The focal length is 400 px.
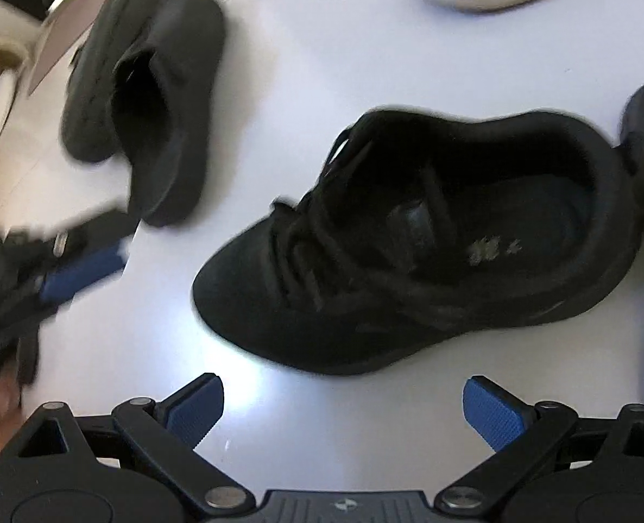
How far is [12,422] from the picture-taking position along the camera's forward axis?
0.501 metres

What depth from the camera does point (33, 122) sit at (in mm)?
714

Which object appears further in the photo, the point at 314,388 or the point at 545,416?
the point at 314,388

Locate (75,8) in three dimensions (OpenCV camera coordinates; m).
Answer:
(-0.701, -0.715, 0.809)

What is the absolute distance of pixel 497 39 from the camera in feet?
0.870

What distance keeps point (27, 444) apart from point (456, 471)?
244 millimetres

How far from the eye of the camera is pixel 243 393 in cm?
30.4

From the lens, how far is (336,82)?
0.322 meters

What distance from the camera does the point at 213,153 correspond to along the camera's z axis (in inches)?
14.55

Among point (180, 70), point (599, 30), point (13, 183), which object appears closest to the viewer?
point (599, 30)

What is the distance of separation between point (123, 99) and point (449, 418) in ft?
1.327

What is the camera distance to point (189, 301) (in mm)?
347

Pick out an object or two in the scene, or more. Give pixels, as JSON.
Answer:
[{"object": "black lace-up sneaker", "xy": [406, 253]}]

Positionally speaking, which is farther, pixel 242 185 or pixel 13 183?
pixel 13 183

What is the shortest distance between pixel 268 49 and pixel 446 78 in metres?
0.191

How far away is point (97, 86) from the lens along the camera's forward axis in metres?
0.389

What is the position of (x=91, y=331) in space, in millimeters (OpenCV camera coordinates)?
(-274, 79, 418)

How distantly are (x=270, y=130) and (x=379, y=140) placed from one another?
20.7 centimetres
